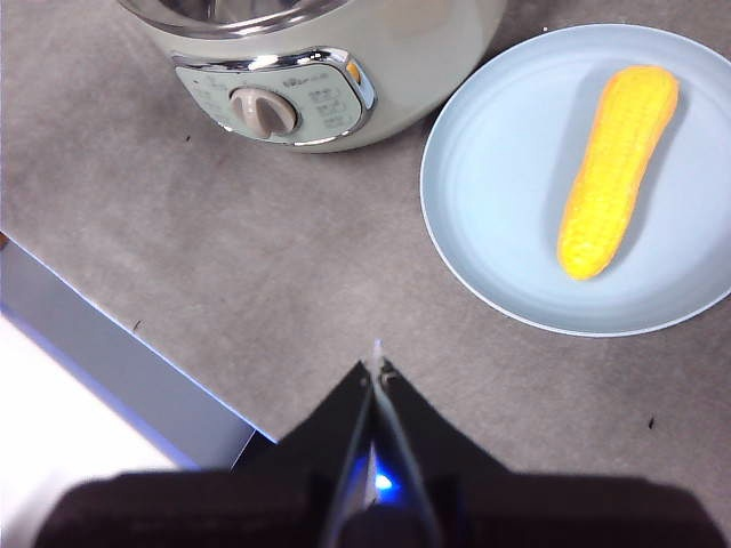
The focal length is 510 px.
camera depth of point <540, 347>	30 centimetres
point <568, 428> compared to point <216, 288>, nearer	point <568, 428>
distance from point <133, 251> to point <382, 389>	36 centimetres
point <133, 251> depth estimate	41 centimetres
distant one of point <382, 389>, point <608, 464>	point <608, 464>
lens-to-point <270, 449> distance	9 centimetres
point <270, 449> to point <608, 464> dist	25 centimetres
